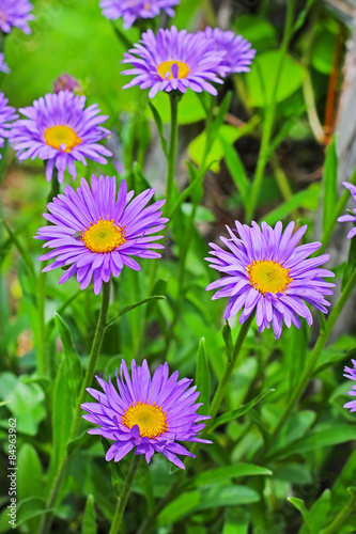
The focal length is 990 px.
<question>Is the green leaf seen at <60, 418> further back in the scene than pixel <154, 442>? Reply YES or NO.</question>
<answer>YES</answer>
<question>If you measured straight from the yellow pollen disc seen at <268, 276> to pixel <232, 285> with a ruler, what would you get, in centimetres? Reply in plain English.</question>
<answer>The distance from the yellow pollen disc seen at <268, 276> to pixel <232, 285> is 1.2 centimetres.</answer>
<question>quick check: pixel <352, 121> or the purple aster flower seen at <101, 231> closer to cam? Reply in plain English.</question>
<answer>In the comparison between pixel <352, 121> and the purple aster flower seen at <101, 231>, the closer to the camera is the purple aster flower seen at <101, 231>.</answer>
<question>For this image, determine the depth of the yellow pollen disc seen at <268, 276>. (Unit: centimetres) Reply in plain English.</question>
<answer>The estimated depth of the yellow pollen disc seen at <268, 276> from the camera is 31.9 centimetres.</answer>
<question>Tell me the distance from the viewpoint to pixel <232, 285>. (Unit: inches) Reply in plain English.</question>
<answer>Seen from the camera, pixel <232, 285> lies at a depth of 12.5 inches.</answer>
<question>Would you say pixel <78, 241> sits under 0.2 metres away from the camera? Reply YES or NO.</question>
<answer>NO</answer>
